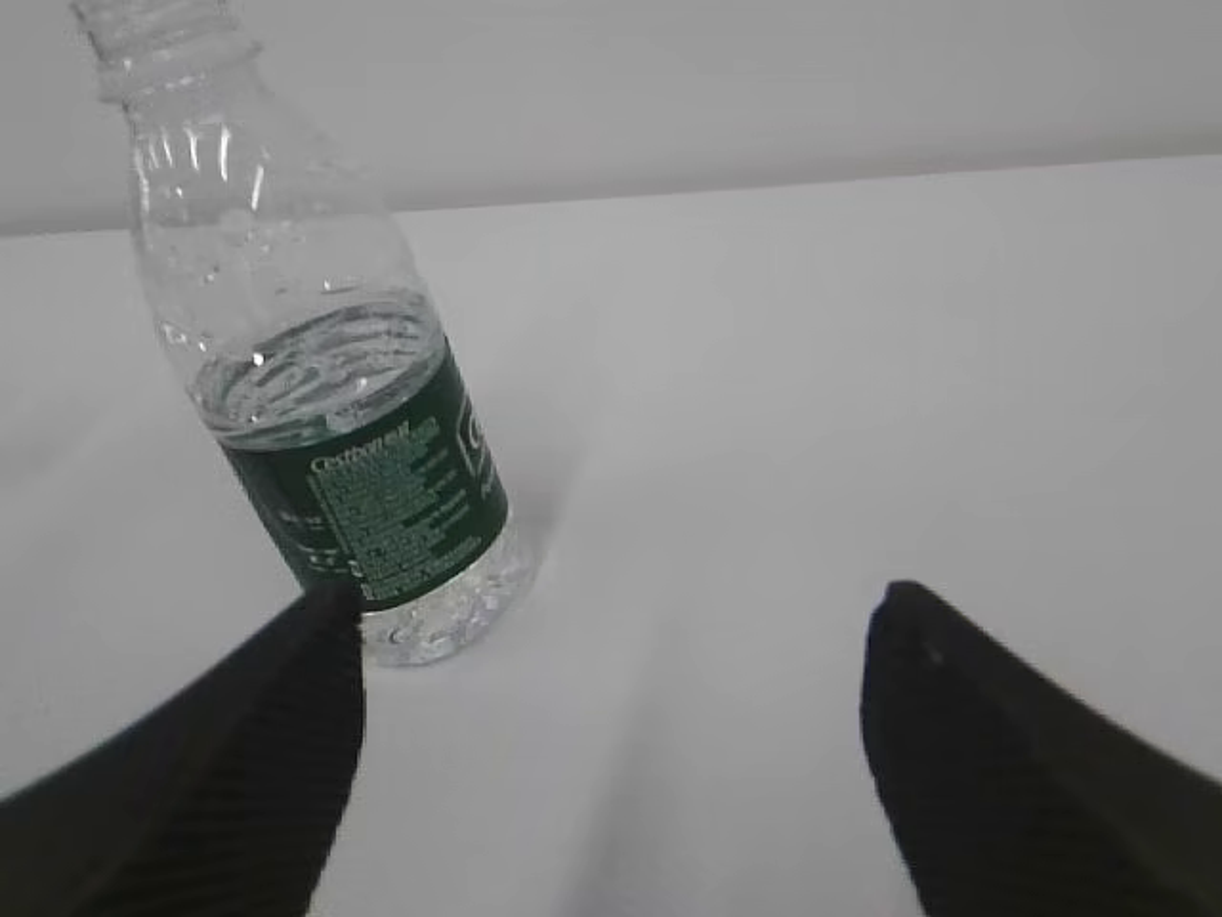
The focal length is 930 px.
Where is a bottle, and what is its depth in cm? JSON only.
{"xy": [298, 329], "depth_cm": 21.3}
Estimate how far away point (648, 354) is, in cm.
36.8
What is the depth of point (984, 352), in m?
0.325
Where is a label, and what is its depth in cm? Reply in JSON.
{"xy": [392, 505], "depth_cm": 23.5}
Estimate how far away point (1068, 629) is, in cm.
23.4
